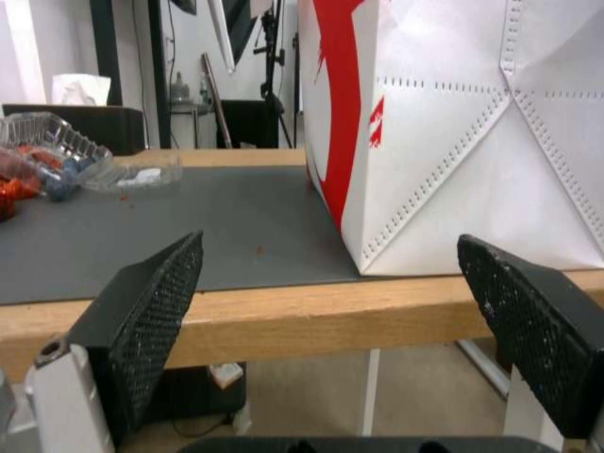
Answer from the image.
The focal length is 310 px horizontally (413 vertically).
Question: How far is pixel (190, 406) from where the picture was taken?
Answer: 111.5 centimeters

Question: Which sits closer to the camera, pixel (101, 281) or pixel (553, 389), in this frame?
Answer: pixel (553, 389)

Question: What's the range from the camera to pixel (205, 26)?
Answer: 253.9 centimeters

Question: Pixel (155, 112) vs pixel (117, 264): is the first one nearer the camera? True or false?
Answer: false

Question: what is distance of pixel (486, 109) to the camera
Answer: 19.0 centimeters

